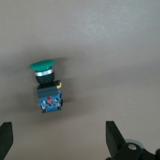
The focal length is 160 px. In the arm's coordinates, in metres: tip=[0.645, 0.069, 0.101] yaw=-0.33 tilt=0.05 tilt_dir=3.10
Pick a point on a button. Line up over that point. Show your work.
Button: pixel (47, 86)
Going straight down, the gripper lands at: (65, 93)
Gap right in the picture ≈ -0.025 m
Gap up in the picture ≈ 0.022 m
Picture right, in the arm's axes = (cos(yaw), sin(yaw)) = (cos(-0.33), sin(-0.33)) = (0.946, -0.324)
Picture up, in the arm's axes = (-sin(yaw), cos(yaw)) = (0.324, 0.946)
Move = gap right * picture right + gap up * picture up = -0.025 * (0.946, -0.324) + 0.022 * (0.324, 0.946) = (-0.017, 0.029) m
New position = tip + move = (0.645, 0.069) + (-0.017, 0.029) = (0.628, 0.098) m
Distance to move = sqrt((-0.017)^2 + 0.029^2) = 0.034 m
Already lined up (within 0.02 m)? 0.034 >= 0.02, so no
